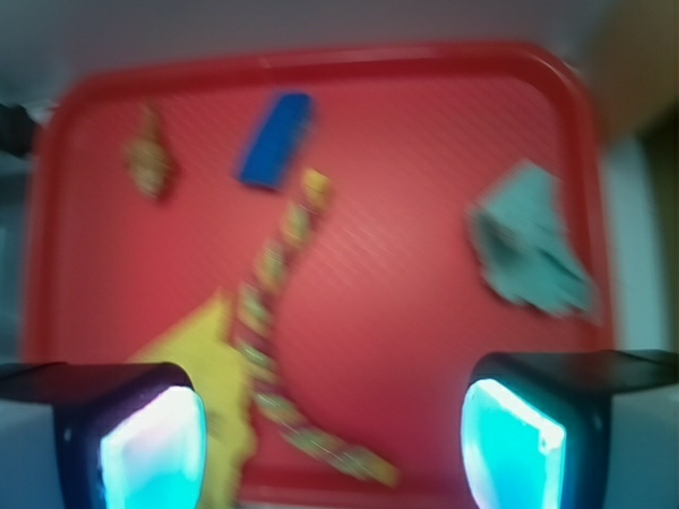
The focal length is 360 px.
Give the 3D distance separating the shell at <147, 159> and the spot at pixel <306, 101>.
13.1 centimetres
Nearer to camera: the spot at pixel <415, 432>, or the spot at pixel <170, 88>?
The spot at pixel <415, 432> is nearer the lens.
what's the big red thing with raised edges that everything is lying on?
it's a tray.
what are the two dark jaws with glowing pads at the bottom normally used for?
they're normally used for gripping and picking things up.
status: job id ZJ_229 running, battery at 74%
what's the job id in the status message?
the job id is ZJ_229.
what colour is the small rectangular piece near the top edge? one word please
blue
